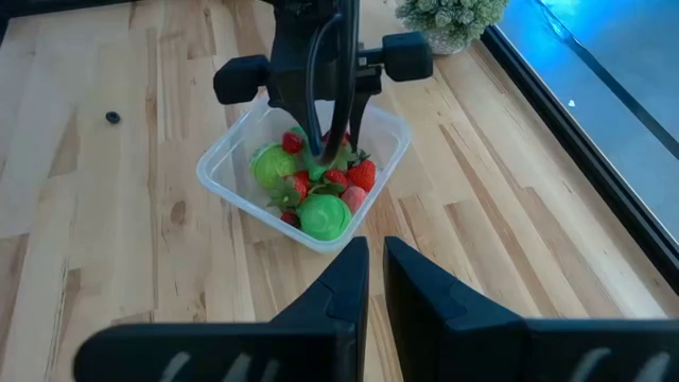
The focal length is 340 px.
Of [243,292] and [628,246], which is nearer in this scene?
[243,292]

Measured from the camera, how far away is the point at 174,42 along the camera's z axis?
554 mm

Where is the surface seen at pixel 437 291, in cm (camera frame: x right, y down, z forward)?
(1.9, 2.0, 7.0)

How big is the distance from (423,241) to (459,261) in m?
0.04

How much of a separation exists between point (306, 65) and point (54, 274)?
335mm

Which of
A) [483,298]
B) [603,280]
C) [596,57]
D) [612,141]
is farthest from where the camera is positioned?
[596,57]

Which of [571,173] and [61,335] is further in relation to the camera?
[571,173]

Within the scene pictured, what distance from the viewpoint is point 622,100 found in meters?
1.74

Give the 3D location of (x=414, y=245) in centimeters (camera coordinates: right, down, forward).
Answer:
(7.9, 5.7, 37.6)

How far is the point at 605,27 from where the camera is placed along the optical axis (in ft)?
6.69

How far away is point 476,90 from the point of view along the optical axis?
0.51 metres

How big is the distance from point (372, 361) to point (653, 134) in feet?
6.60

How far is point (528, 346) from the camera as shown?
36mm

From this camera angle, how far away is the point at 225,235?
37.6 cm

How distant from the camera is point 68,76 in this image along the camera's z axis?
0.51 meters

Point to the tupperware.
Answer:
(228,170)

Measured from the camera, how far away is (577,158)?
439 millimetres

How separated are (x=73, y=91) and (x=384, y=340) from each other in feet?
1.76
